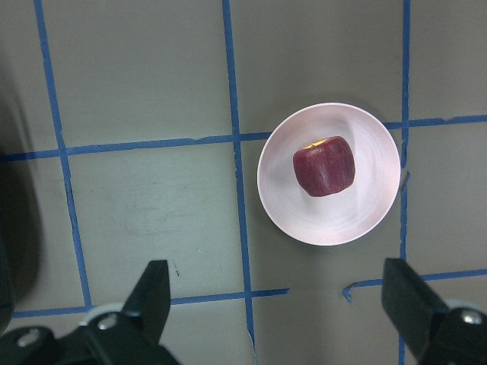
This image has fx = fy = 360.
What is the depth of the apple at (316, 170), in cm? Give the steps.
Actual size ≈ 7.3 cm
Edge pixels: (296, 177), (353, 158)
Apparent size = sqrt((353 - 296)^2 + (177 - 158)^2) = 60 px
Distance from the camera = focal length * actual size / apparent size = 360 * 7.3 / 60 = 43.8 cm
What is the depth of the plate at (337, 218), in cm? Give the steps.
Actual size ≈ 19.8 cm
Edge pixels: (328, 103), (328, 245)
Apparent size = 245 - 103 = 142 px
Distance from the camera = focal length * actual size / apparent size = 360 * 19.8 / 142 = 50.2 cm
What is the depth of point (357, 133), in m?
0.491
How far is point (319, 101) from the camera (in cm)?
49.2
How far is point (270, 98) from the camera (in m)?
0.488
